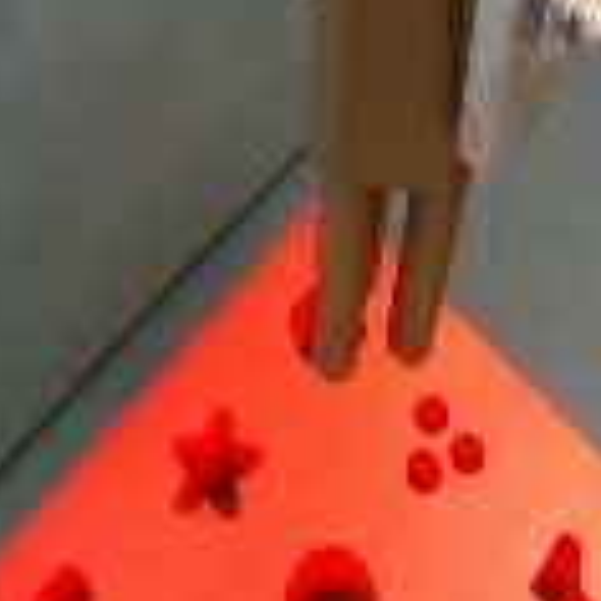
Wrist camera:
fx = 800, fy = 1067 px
The point at 578,445 from the point at 313,236, distance? [centimeters] Round it. Leave out the unit.
14
Could you estimate how far the point at 99,185 is from the camera? [centimeters] Round it. Leave out the unit.
42
Estimate the distance that separates the point at 99,185 and the point at 297,38. [centimeters] Round it. Leave out the unit.
13
Which one's nearer, the point at 313,236 or the point at 578,445?
point at 578,445
What's the camera's distance to the point at 471,445? [centimeters] Round it. Leave out the unit.
35
How far is the point at 491,598 to the point at 471,445? [centimeters] Round it. Leave out the unit.
5
So how far away from us is the point at 297,38 in this picture? [centimeters] Round it. Leave out the unit.
47
